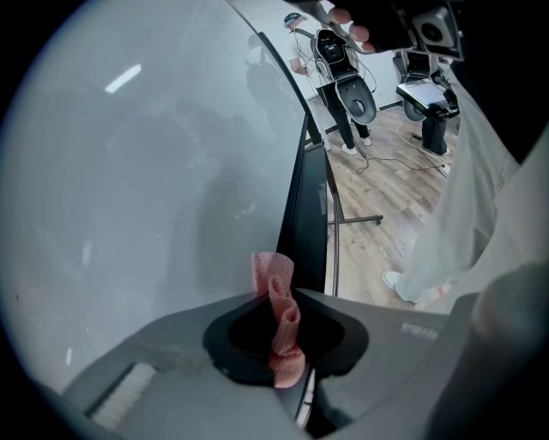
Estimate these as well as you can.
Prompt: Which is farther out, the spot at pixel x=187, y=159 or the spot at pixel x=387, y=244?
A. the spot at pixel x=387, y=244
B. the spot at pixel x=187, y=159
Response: A

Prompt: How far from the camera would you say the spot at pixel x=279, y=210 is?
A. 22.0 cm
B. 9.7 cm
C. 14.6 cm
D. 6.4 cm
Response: C

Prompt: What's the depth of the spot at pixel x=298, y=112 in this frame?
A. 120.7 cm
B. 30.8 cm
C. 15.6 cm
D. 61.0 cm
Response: B

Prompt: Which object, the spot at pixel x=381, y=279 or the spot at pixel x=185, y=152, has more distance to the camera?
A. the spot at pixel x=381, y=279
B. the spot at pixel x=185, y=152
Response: A

